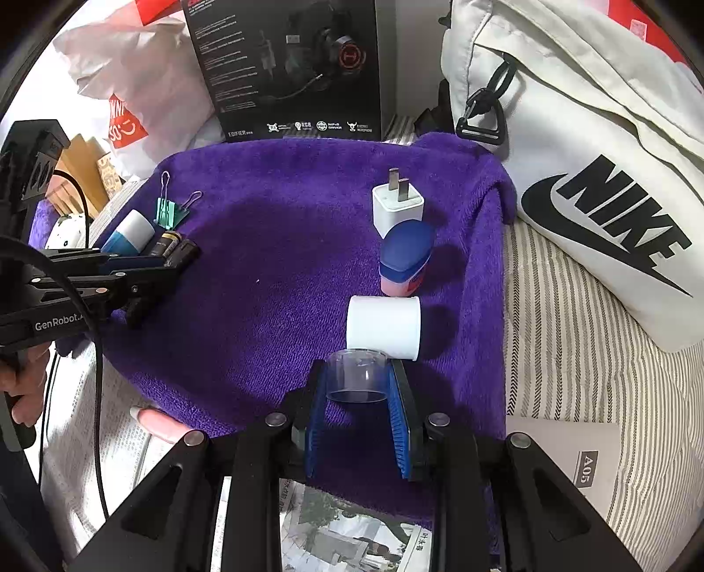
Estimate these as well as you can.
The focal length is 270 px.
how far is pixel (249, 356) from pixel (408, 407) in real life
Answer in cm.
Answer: I get 9.2 centimetres.
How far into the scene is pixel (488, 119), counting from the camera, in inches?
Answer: Roughly 5.0 inches from the viewpoint.
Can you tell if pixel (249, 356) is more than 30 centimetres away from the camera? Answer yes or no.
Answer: no
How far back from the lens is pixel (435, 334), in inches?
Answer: Roughly 5.3 inches.
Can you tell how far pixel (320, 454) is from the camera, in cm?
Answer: Approximately 10.7 centimetres.
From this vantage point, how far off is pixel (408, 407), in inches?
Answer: Close to 3.2 inches.
